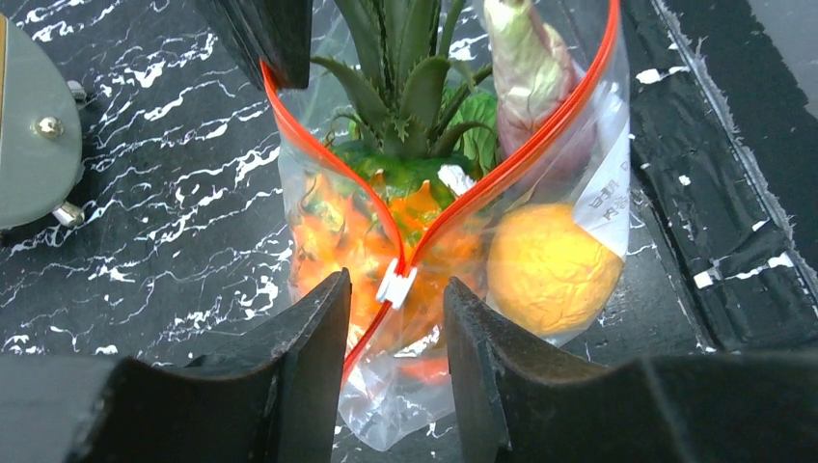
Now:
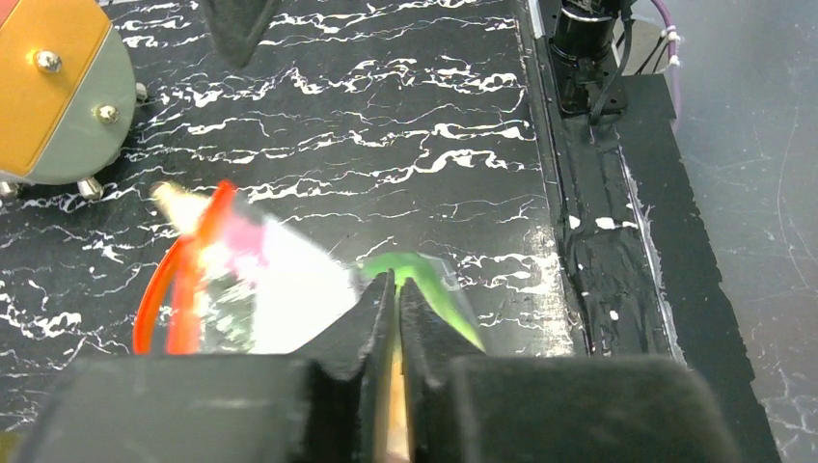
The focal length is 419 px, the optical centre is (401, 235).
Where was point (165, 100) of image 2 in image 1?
[108, 92]
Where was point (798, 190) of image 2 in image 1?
out of view
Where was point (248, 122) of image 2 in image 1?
[206, 86]
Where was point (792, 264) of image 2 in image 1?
out of view
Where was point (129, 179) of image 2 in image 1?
[106, 192]
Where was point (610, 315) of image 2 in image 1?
[680, 182]
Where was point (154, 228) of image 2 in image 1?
[152, 235]
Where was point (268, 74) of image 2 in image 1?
[207, 24]
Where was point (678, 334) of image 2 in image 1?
[768, 180]
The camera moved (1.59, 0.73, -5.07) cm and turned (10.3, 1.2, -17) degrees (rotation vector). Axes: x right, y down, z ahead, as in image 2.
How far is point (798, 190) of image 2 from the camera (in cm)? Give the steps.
In image 1: out of view, so can't triangulate
Estimated depth ≈ 38.3 cm
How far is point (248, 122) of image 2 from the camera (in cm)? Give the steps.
In image 1: (206, 86)
Lens distortion: small
With the camera's turn undone = (206, 86) rotated by (-10.3, -1.2, 17) degrees = (246, 116)
Disparity in y = 116 − 122 = -6 px, too small to triangulate
Estimated depth ≈ 52.4 cm
